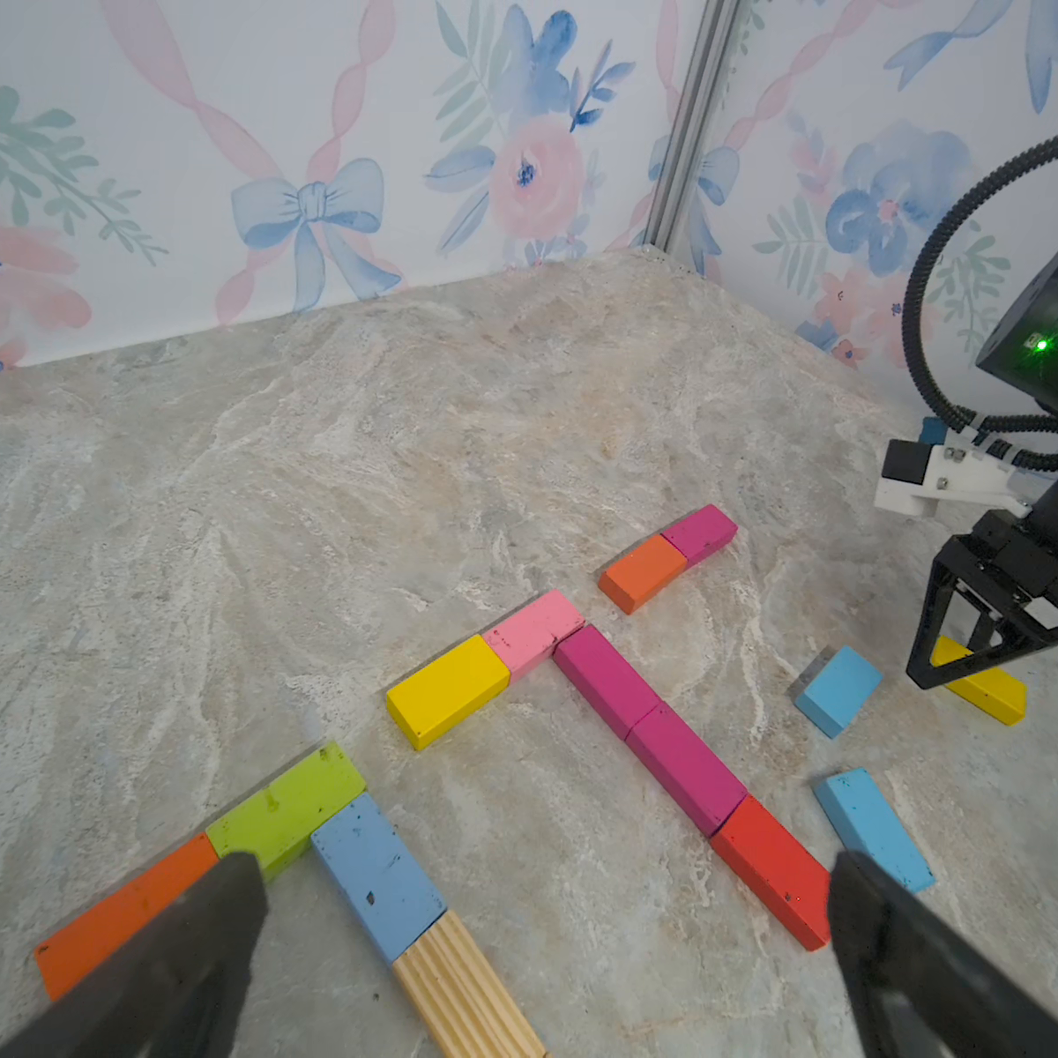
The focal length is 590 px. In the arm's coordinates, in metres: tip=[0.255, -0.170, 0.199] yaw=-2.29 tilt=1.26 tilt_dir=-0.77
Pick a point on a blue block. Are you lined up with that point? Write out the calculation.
Blue block: at (386, 887)
Spot straight below the gripper: (466, 1051)
Offset right in the image ≈ -0.039 m
Offset up in the image ≈ 0.048 m
Image right, in the arm's axes = (cos(yaw), sin(yaw)) = (cos(-2.29), sin(-2.29)) = (-0.659, -0.752)
Image up, in the arm's axes = (-sin(yaw), cos(yaw)) = (0.752, -0.659)
Move = offset right · image right + offset up · image up = -0.039 · (-0.659, -0.752) + 0.048 · (0.752, -0.659) = (0.062, -0.002) m
New position = tip + move = (0.255, -0.170) + (0.062, -0.002) = (0.317, -0.172) m
Distance to move = √(0.062² + (-0.002)²) = 0.062 m
Lined up (within 0.02 m)? 0.062 ≥ 0.02, so no
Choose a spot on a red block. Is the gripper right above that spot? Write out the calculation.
Red block: at (756, 846)
Spot straight below the gripper: (466, 1051)
Offset right in the image ≈ 0.132 m
Offset up in the image ≈ 0.073 m
Image right, in the arm's axes = (cos(yaw), sin(yaw)) = (cos(-2.29), sin(-2.29)) = (-0.659, -0.752)
Image up, in the arm's axes = (-sin(yaw), cos(yaw)) = (0.752, -0.659)
Move = offset right · image right + offset up · image up = 0.132 · (-0.659, -0.752) + 0.073 · (0.752, -0.659) = (-0.032, -0.147) m
New position = tip + move = (0.255, -0.170) + (-0.032, -0.147) = (0.223, -0.317) m
Distance to move = √((-0.032)² + (-0.147)²) = 0.150 m
Lined up (within 0.02 m)? 0.150 ≥ 0.02, so no
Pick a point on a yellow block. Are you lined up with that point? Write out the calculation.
Yellow block: at (439, 696)
Spot straight below the gripper: (466, 1051)
Offset right in the image ≈ -0.027 m
Offset up in the image ≈ 0.133 m
Image right, in the arm's axes = (cos(yaw), sin(yaw)) = (cos(-2.29), sin(-2.29)) = (-0.659, -0.752)
Image up, in the arm's axes = (-sin(yaw), cos(yaw)) = (0.752, -0.659)
Move = offset right · image right + offset up · image up = -0.027 · (-0.659, -0.752) + 0.133 · (0.752, -0.659) = (0.118, -0.067) m
New position = tip + move = (0.255, -0.170) + (0.118, -0.067) = (0.373, -0.237) m
Distance to move = √(0.118² + (-0.067)²) = 0.136 m
Lined up (within 0.02 m)? 0.136 ≥ 0.02, so no
